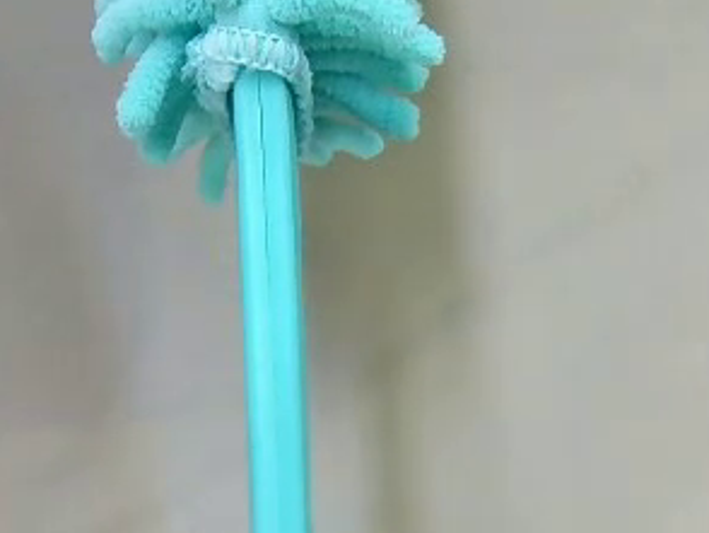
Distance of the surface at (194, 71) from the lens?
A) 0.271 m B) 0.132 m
B
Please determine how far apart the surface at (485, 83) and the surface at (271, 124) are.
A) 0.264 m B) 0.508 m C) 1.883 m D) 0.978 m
A
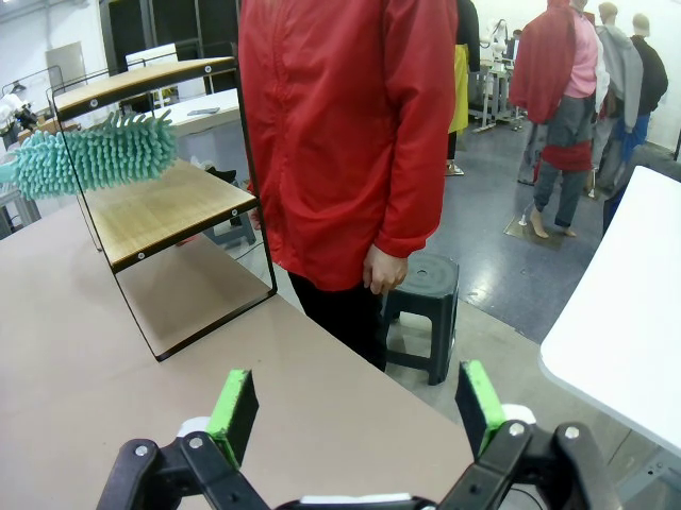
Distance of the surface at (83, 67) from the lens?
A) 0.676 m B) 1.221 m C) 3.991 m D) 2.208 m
C
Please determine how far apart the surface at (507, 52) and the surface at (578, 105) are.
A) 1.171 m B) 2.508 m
B
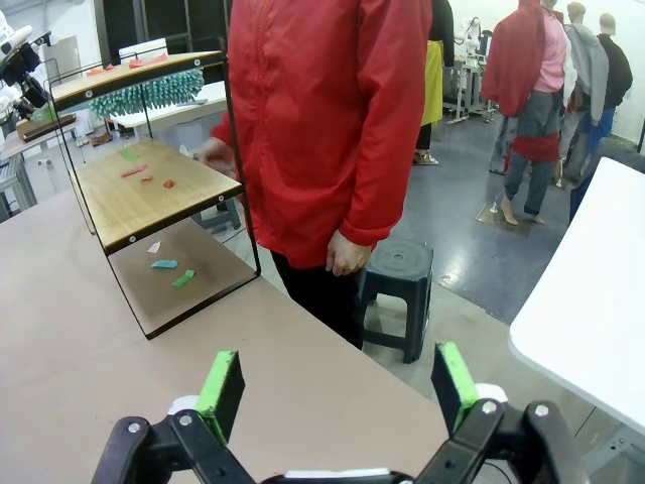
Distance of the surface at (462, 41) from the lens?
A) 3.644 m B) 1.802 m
A
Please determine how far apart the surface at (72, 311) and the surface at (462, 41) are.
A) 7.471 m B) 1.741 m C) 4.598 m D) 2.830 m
C
